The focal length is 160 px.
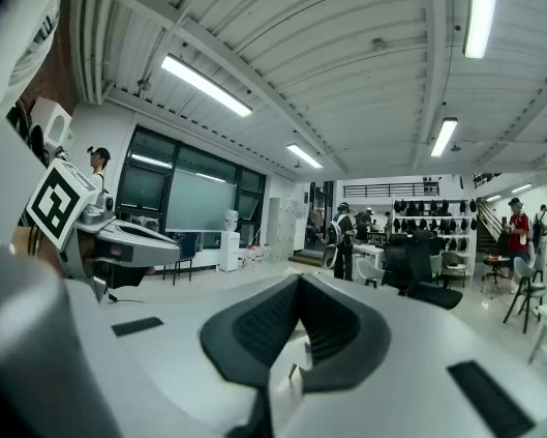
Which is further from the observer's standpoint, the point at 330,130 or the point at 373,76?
the point at 330,130

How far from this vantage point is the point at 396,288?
1574mm

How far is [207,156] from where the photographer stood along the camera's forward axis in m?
3.548

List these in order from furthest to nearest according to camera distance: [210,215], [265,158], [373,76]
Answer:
[265,158] → [210,215] → [373,76]

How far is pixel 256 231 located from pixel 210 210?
159.6cm

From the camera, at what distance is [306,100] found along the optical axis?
178.1cm

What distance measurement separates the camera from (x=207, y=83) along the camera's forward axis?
1277mm

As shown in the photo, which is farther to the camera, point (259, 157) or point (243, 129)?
point (259, 157)

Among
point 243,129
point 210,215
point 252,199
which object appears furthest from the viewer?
point 252,199

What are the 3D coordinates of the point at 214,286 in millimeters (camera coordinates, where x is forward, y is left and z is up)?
(2604, 1025, -1155)

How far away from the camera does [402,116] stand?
1.535 meters

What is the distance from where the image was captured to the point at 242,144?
3.505m

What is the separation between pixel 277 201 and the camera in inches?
172.06

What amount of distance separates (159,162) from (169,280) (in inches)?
88.18

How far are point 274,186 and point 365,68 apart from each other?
3841 mm

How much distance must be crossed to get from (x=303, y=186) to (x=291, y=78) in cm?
433.7

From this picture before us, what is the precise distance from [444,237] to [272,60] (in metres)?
4.389

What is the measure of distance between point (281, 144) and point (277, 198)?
5.121ft

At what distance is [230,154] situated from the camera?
3.611m

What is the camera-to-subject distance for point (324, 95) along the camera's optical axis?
1609 millimetres

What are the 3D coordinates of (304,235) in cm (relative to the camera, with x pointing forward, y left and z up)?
(533.8, -106.4, -58.7)

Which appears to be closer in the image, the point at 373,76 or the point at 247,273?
the point at 373,76

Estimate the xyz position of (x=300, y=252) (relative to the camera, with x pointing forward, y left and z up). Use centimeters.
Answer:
(511.5, -87.4, -111.2)
